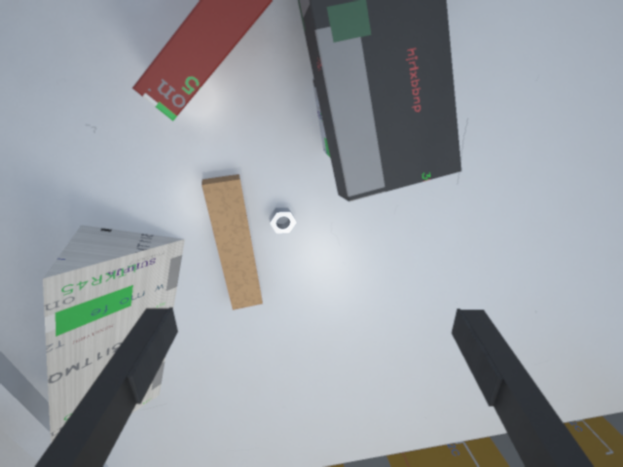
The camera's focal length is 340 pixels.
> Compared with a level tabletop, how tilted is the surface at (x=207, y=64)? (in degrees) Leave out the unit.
0
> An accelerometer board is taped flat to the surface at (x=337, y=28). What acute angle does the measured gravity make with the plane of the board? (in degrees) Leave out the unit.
75
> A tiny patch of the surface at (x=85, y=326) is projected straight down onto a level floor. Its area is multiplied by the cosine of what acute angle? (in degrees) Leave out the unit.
42
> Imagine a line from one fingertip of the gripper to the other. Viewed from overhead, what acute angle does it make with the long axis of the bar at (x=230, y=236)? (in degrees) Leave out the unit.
87
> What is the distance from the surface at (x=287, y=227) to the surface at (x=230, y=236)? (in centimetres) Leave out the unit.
3.3
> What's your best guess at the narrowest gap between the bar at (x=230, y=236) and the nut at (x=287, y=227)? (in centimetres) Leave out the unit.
1.2
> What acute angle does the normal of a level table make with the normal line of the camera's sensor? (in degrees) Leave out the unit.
33
